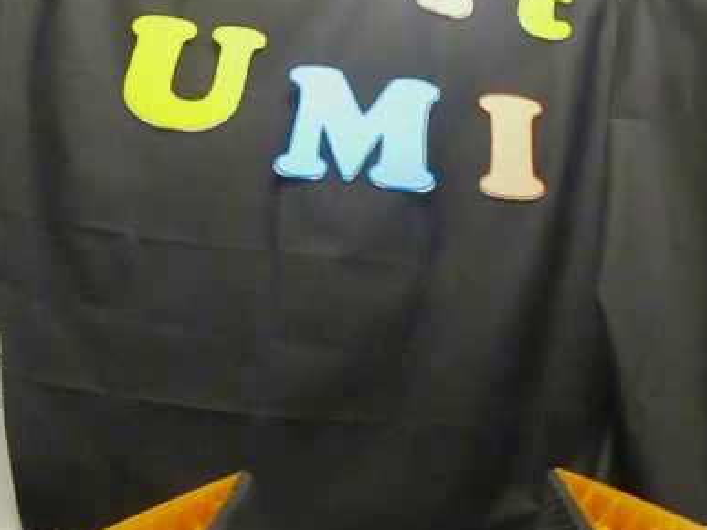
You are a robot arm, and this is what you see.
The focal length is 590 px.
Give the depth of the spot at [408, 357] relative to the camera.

4.4 ft

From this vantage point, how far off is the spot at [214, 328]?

4.1 ft

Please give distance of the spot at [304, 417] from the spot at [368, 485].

0.8 ft

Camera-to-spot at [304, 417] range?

4.2 ft

